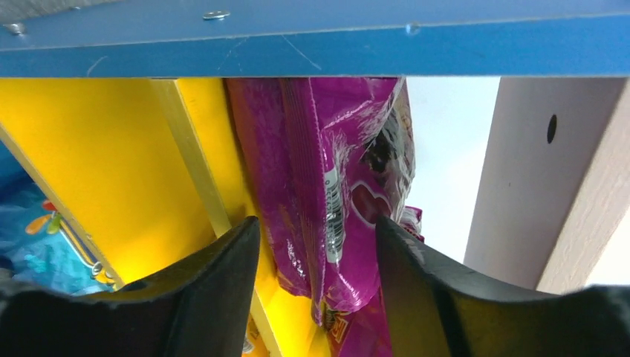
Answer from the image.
The distance from the gripper fingertips to the glossy purple grape-printed pouch @ x=346, y=113 is what? Reply in plain English.

Distance from the fingertips to the glossy purple grape-printed pouch @ x=346, y=113: 5.7 centimeters.

